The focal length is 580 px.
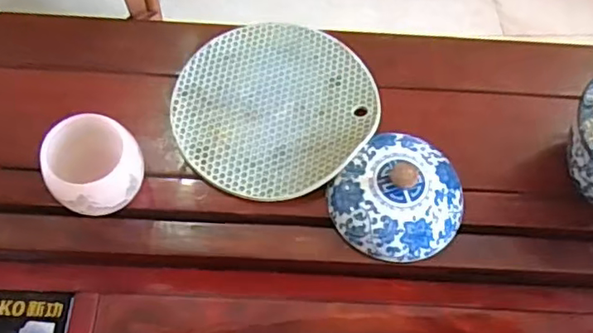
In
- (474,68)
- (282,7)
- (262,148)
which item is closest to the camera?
(262,148)

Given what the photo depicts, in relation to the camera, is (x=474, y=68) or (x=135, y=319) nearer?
(x=135, y=319)

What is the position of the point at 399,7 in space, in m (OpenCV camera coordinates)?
(0.271, -0.420, 1.539)

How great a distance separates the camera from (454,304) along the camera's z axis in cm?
44.7

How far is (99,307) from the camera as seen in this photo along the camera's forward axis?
16.44 inches

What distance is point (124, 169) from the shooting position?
389 millimetres

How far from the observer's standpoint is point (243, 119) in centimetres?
46.0

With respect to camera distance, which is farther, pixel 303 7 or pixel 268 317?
pixel 303 7

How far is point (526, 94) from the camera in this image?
1.613 feet

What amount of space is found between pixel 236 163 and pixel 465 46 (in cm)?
23.8

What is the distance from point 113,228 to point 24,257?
0.077 m

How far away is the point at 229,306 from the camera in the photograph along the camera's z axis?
0.430 metres

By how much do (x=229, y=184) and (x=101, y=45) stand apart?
182mm

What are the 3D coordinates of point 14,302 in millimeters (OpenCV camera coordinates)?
(-201, 97, 417)

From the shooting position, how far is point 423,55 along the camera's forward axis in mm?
506

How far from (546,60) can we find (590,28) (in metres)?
1.055

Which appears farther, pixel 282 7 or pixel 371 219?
pixel 282 7

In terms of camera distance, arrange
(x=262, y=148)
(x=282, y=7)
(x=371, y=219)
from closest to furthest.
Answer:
(x=371, y=219), (x=262, y=148), (x=282, y=7)

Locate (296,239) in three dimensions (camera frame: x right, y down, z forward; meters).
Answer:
(0.000, 0.053, 0.425)

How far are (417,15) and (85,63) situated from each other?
118.0cm

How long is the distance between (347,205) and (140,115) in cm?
21.9

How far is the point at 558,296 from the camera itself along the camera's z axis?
447 millimetres

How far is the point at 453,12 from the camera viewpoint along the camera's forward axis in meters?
1.497
